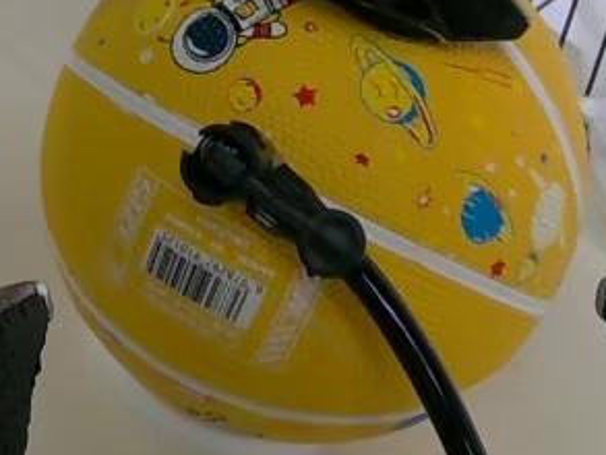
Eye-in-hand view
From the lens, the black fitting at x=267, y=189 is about 18.0 cm away.
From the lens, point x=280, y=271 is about 19.3 cm away.
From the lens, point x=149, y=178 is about 19.8 cm away.
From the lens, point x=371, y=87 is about 19.5 cm away.
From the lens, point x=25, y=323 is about 8.8 cm away.
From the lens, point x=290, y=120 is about 19.1 cm away.
